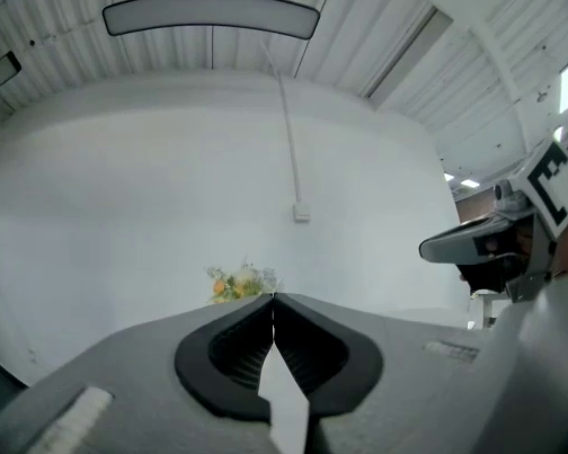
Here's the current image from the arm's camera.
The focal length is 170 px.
**Less than 670 millimeters from the camera: is that where pixel (273, 275) is?**
Yes.

**Compute the depth of pixel (177, 188) in camera coordinates. Report lengths in mm. Use a full sentence.**
Pixel (177, 188) sits 763 millimeters from the camera.

**In the actual world, pixel (327, 184) is how far from pixel (389, 196) (mm)? Use a full sentence.**
Pixel (389, 196) lies at a distance from pixel (327, 184) of about 550 millimeters.

